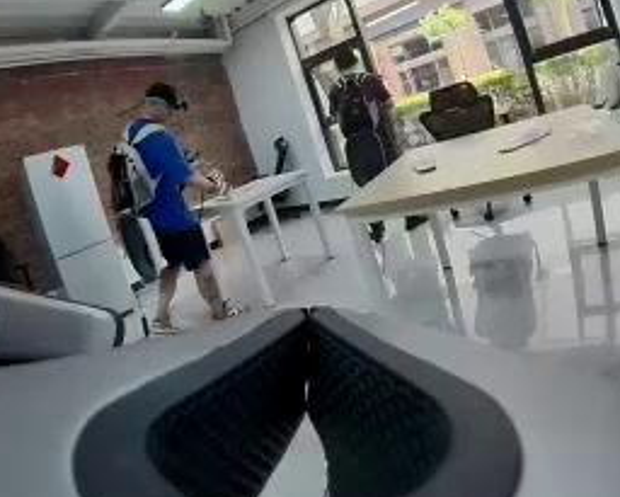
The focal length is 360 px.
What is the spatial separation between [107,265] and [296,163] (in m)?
2.608

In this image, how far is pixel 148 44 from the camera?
326.7cm

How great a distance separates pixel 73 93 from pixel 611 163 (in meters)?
4.088

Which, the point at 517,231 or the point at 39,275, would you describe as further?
the point at 39,275

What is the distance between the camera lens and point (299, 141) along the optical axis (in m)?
4.422

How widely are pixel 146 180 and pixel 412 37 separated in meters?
3.167

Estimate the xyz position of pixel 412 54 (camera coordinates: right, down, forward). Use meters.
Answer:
(1.161, -2.076, 3.499)

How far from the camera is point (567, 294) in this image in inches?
57.42

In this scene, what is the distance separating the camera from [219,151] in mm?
4504

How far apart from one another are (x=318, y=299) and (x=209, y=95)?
3.364 meters

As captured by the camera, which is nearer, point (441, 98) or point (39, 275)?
point (441, 98)

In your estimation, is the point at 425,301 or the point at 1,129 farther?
the point at 1,129

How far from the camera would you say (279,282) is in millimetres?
2755

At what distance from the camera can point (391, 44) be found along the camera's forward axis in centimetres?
356.2

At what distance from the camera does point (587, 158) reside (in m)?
0.807

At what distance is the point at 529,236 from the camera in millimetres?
2070

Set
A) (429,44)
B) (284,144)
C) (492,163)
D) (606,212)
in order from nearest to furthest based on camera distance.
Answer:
(492,163) → (606,212) → (429,44) → (284,144)

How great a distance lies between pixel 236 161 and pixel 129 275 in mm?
2066

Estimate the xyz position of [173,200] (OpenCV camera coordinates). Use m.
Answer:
(-0.796, -0.254, 2.050)

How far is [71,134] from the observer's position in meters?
3.051

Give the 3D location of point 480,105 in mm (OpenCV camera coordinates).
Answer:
(1118, -867, 2077)

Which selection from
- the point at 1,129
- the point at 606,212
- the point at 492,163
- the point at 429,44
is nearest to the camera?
the point at 492,163

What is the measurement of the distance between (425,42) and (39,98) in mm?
4012
